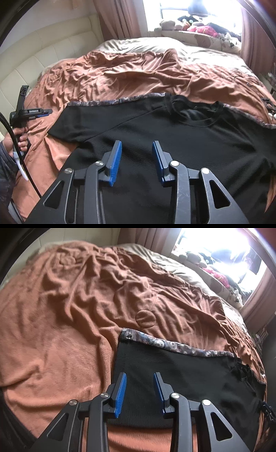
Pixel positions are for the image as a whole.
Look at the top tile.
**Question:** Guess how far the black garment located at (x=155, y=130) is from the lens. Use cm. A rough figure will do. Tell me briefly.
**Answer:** The depth of the black garment located at (x=155, y=130) is 19cm.

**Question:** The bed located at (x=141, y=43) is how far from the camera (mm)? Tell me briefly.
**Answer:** Measured from the camera, the bed located at (x=141, y=43) is 608mm away.

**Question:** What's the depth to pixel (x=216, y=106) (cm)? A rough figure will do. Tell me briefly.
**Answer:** Pixel (x=216, y=106) has a depth from the camera of 20cm.

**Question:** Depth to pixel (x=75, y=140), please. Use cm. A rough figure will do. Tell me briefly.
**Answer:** From where the picture was taken, pixel (x=75, y=140) is about 20cm away.

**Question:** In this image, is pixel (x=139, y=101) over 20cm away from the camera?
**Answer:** yes

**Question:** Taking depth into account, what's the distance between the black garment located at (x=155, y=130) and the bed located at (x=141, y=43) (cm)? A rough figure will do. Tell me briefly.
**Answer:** The distance from the black garment located at (x=155, y=130) to the bed located at (x=141, y=43) is 67cm.

